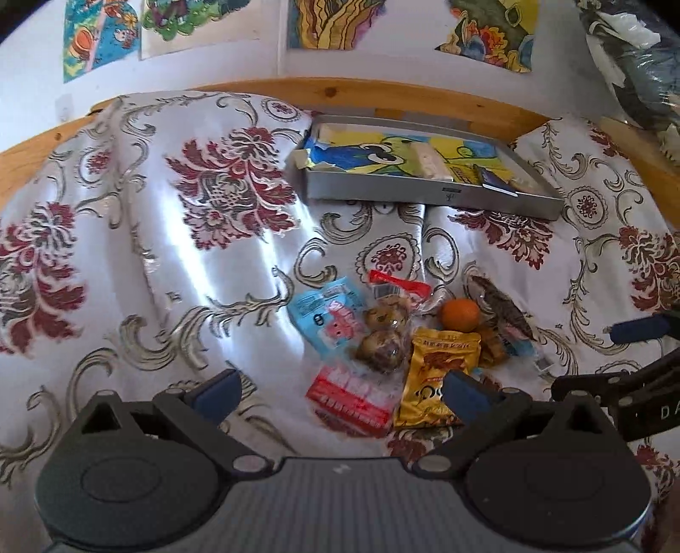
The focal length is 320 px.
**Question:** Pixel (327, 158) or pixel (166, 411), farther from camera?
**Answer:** pixel (327, 158)

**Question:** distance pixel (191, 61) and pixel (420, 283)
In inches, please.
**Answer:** about 24.3 in

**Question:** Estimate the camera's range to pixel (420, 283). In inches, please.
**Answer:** about 11.6 in

